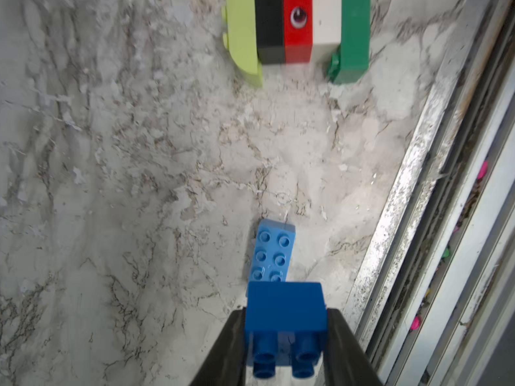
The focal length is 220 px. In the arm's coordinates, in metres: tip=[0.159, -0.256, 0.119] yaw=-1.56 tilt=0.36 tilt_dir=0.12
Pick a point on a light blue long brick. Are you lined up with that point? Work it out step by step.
Light blue long brick: pixel (273, 252)
Spot straight below the gripper: (281, 318)
Error right in the image ≈ -0.010 m
Error up in the image ≈ -0.005 m (measured parallel to the ground, though from here the point appears above the landing spot)
Image right, in the arm's axes = (cos(yaw), sin(yaw)) = (cos(-1.56), sin(-1.56)) = (0.011, -1.000)
Image up, in the arm's axes = (-sin(yaw), cos(yaw)) = (1.000, 0.011)
Move = error right × image right + error up × image up = -0.010 × (0.011, -1.000) + (-0.005) × (1.000, 0.011) = (-0.005, 0.010) m
Goal = tip + move = (0.159, -0.256) + (-0.005, 0.010) = (0.154, -0.246) m
Distance to move = √((-0.005)² + 0.010²) = 0.011 m
Lined up (within 0.02 m)? 0.011 < 0.02, so yes
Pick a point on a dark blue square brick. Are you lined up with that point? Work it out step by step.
Dark blue square brick: pixel (285, 299)
Spot straight below the gripper: (281, 318)
Error right in the image ≈ 0.002 m
Error up in the image ≈ 0.015 m
Image right, in the arm's axes = (cos(yaw), sin(yaw)) = (cos(-1.56), sin(-1.56)) = (0.011, -1.000)
Image up, in the arm's axes = (-sin(yaw), cos(yaw)) = (1.000, 0.011)
Move = error right × image right + error up × image up = 0.002 × (0.011, -1.000) + 0.015 × (1.000, 0.011) = (0.015, -0.002) m
Goal = tip + move = (0.159, -0.256) + (0.015, -0.002) = (0.174, -0.258) m
Distance to move = √(0.015² + (-0.002)²) = 0.015 m
Lined up (within 0.02 m)? 0.015 < 0.02, so yes
